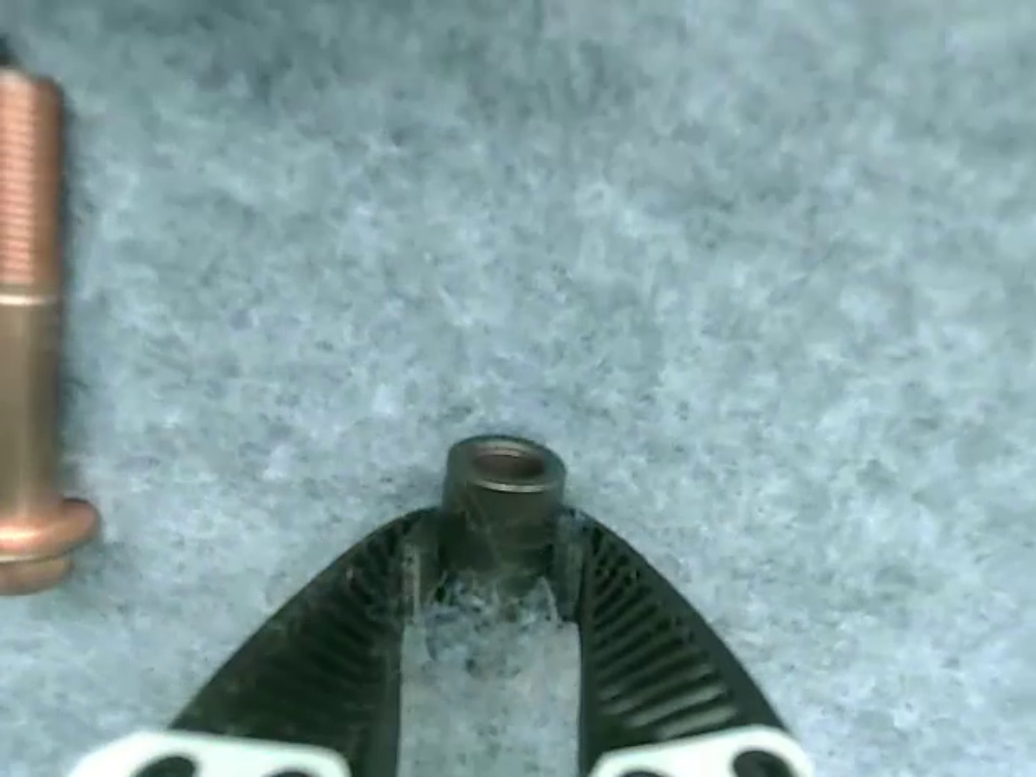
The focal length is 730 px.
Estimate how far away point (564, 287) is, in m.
0.104
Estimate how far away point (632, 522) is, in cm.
11.7
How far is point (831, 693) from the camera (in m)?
0.129
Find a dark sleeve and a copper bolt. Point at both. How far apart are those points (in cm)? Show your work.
Dark sleeve: at (505, 473), depth: about 10.3 cm
Copper bolt: at (29, 324), depth: about 10.0 cm
Difference in the image plane: about 6.8 cm
Depth difference = 10.3 - 10.0 = 0.3 cm
Total distance = sqrt(difference in the image plane^2 + depth difference^2) = sqrt(6.8^2 + 0.3^2) = 6.8 cm
